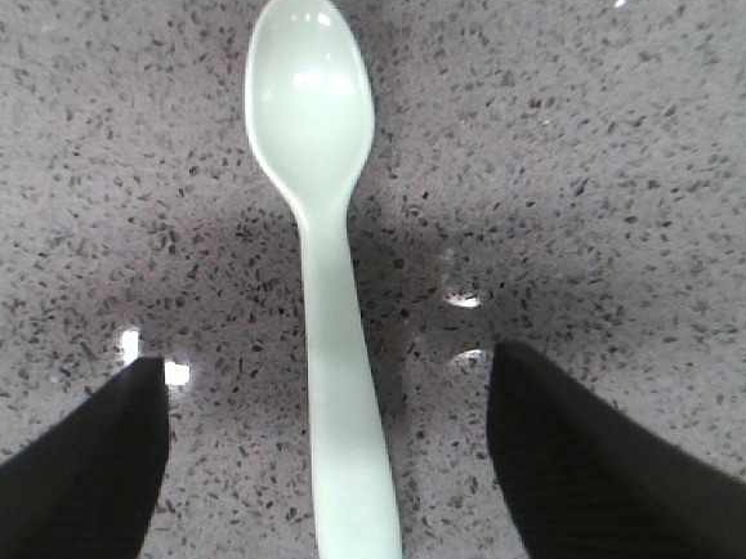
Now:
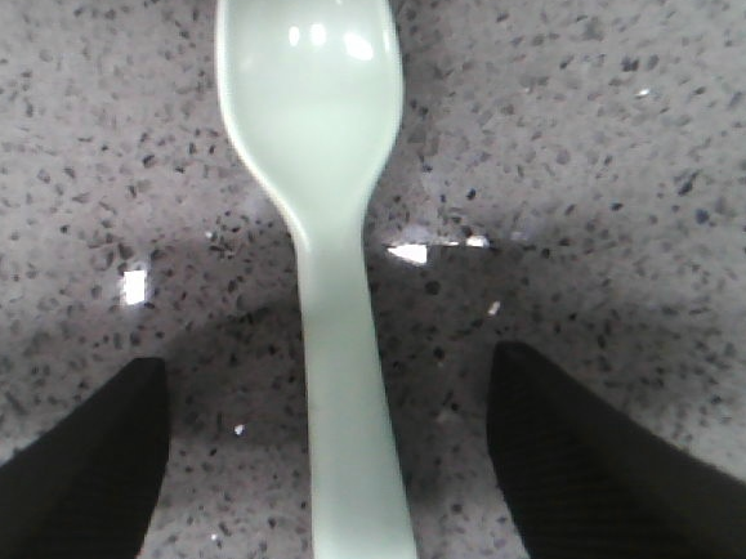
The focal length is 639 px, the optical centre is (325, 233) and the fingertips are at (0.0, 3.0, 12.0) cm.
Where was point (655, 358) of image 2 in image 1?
[564, 317]
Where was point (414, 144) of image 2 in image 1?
[383, 159]
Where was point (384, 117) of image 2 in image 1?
[361, 136]
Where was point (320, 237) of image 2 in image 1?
[316, 221]
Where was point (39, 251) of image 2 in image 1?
[111, 236]
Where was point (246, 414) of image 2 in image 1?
[261, 359]
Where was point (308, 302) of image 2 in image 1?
[308, 271]
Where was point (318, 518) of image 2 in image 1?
[316, 448]
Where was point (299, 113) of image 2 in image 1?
[301, 132]
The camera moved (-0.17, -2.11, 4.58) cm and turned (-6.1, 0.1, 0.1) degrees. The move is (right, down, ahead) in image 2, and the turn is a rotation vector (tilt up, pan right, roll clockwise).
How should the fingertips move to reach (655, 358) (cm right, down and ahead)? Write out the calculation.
In image 1: (564, 317)
Lens distortion: small
Without the rotation = (564, 317) rotated by (6.1, -0.1, -0.1) degrees = (561, 248)
Shift in y = 248 − 358 = -110 px
Pixels from centre = 248 − 233 = 15 px
Depth = (focal length × move down − pixels from centre × move ahead) / shift = (639 × (-2.11) − 15 × 4.58) / (-110) = (-1348.29 − 68.7) / (-110) = -1416.99 / (-110) = 12.9 cm
Right of the camera = (x − centre x) × depth / focal length = (655 − 325) × 12.9 / 639 = 6.7 cm
Down from the camera = (y − centre y) × depth / focal length = (358 − 233) × 12.9 / 639 = 2.5 cm
From the fingertips = (right, down, depth) − fingertips = (6.7, 2.5, 12.9) − (0.0, 3.0, 12.0) = (6.7, -0.5, 0.9) cm
Between the fingers? no
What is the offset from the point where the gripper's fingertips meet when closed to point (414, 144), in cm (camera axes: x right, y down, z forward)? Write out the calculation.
In image 1: (383, 159)
Lens distortion: small
Without the rotation = (383, 159) rotated by (6.1, -0.1, -0.1) degrees = (383, 89)
Shift in y = 89 − 144 = -55 px
Pixels from centre = 89 − 233 = -144 px
Depth = (focal length × move down − pixels from centre × move ahead) / shift = (639 × (-2.11) − (-144) × 4.58) / (-55) = (-1348.29 − (-659.52)) / (-55) = -688.77 / (-55) = 12.5 cm
Right of the camera = (x − centre x) × depth / focal length = (414 − 325) × 12.5 / 639 = 1.7 cm
Down from the camera = (y − centre y) × depth / focal length = (144 − 233) × 12.5 / 639 = -1.7 cm
From the fingertips = (right, down, depth) − fingertips = (1.7, -1.7, 12.5) − (0.0, 3.0, 12.0) = (1.7, -4.7, 0.5) cm
Between the fingers? no
